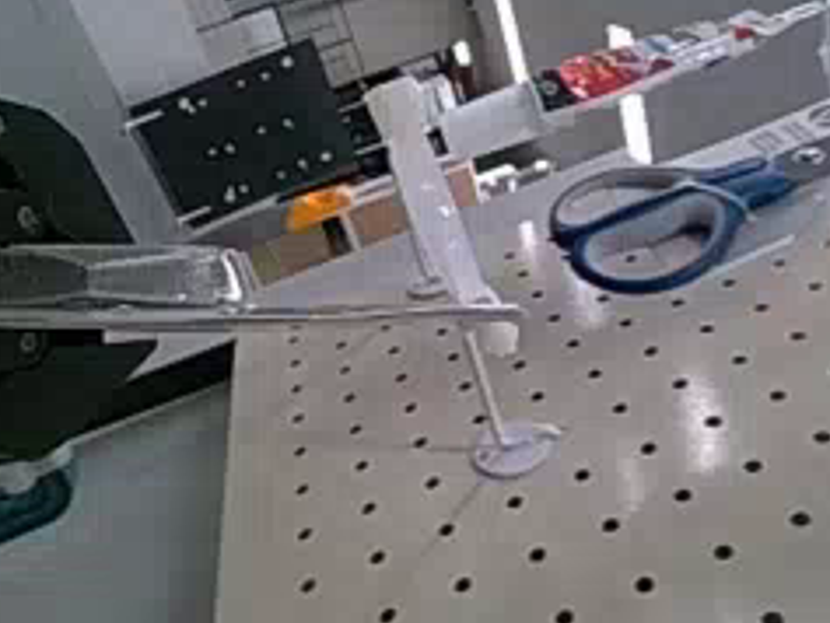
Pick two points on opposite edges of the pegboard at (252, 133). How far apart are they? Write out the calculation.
True size ≈ 107.0 cm
Edge pixels: (158, 170), (335, 102)
Size in the image = √((335 - 158)² + (170 - 102)²) = 190 px
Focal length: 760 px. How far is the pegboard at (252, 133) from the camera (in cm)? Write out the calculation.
Depth = focal length × true size / size in the image = 760 × 107.0 / 190 = 428.0 cm
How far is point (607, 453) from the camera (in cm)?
31.0
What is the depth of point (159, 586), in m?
0.366
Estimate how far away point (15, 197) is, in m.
0.112
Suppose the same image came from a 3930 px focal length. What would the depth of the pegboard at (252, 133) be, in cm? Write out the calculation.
Depth = focal length × true size / size in the image = 3930 × 107.0 / 190 = 2213.2 cm
